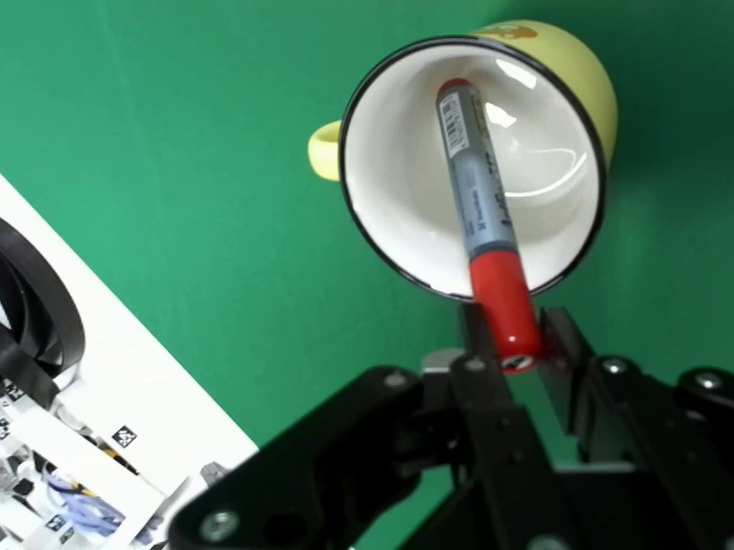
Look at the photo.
### please estimate depth for the point at x=95, y=331
Answer in centimeters. Tell me briefly.
I'd estimate 57.5 cm.

### ok so the point at x=701, y=247 and the point at x=53, y=121, which one is further away from the camera in this shot
Tell me briefly.
I'd go with the point at x=53, y=121.

### Camera-to-point at x=657, y=366 range? Answer in centimeters. Tell me briefly.
Maybe 29.0 cm.

### The point at x=65, y=305 is how far from the camera? Answer in centimeters. Tell me briefly.
It's 57.4 cm away.

### More than 60 cm between the camera and the point at x=397, y=277? Answer yes or no.
no

### How much distance separates the camera from the point at x=256, y=78? Answer in centimeters. Tell me briefly.
It's roughly 31.4 cm from the lens.

